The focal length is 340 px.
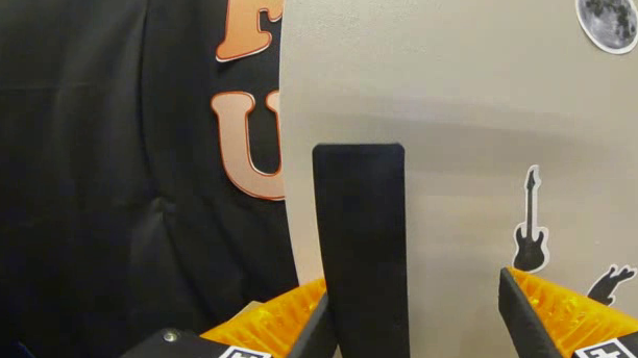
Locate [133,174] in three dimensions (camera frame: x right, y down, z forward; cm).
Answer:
(-53.9, 0.6, 87.8)

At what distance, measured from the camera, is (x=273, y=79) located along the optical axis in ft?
2.410

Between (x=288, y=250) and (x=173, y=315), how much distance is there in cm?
50.0

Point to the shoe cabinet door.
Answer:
(514, 90)

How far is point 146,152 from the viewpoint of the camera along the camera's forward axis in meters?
0.905

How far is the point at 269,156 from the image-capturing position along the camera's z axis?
767 mm

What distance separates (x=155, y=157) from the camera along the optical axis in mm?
905

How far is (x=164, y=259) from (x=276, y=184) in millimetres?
474

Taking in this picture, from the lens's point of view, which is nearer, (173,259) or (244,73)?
(244,73)

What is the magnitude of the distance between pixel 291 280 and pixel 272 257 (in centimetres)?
7.9

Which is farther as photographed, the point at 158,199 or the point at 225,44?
the point at 158,199

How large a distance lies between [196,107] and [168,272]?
1.764 ft

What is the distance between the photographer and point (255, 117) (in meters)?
0.768

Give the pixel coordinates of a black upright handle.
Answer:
[365, 261]

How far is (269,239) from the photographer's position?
828mm

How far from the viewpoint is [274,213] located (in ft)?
2.629

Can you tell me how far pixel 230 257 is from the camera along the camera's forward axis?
2.988ft

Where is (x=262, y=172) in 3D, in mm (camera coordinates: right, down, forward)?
(-133, -15, 786)
